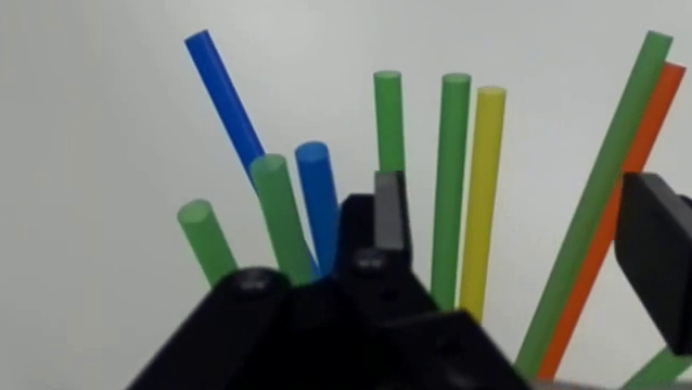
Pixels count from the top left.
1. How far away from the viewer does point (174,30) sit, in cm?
Somewhere near 56.9 cm.
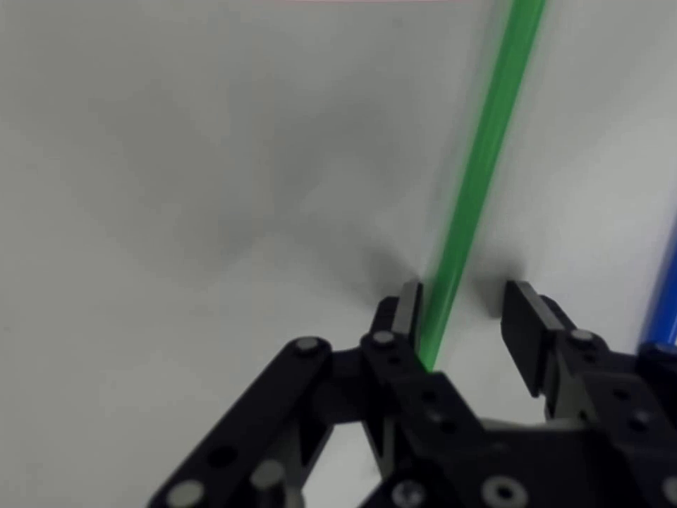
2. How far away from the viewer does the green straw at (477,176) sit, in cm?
Somewhere near 14.3 cm.
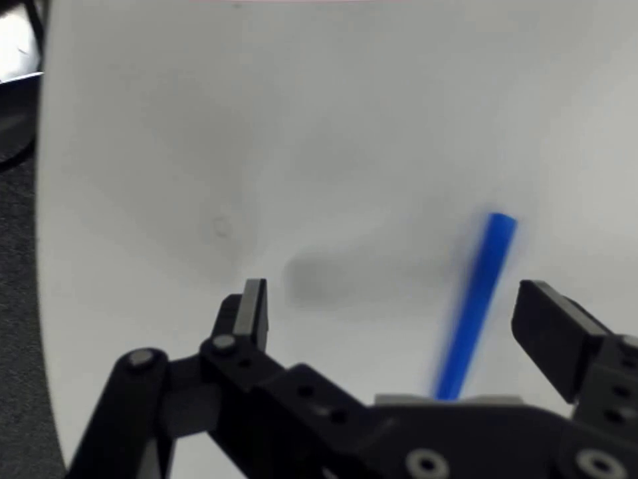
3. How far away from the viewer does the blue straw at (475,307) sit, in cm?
Somewhere near 17.5 cm.
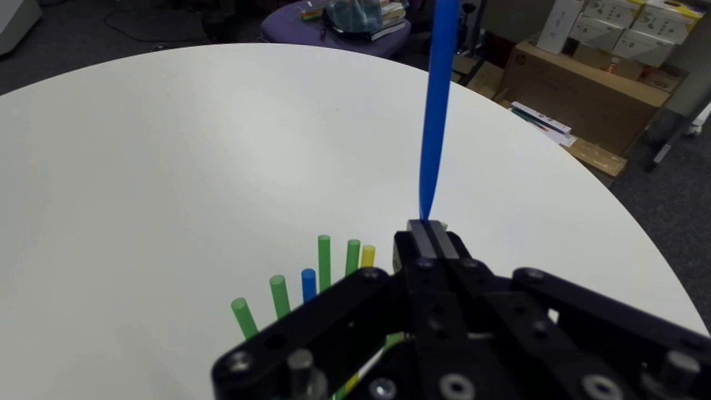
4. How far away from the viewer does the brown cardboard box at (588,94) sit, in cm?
Somewhere near 157.2 cm.
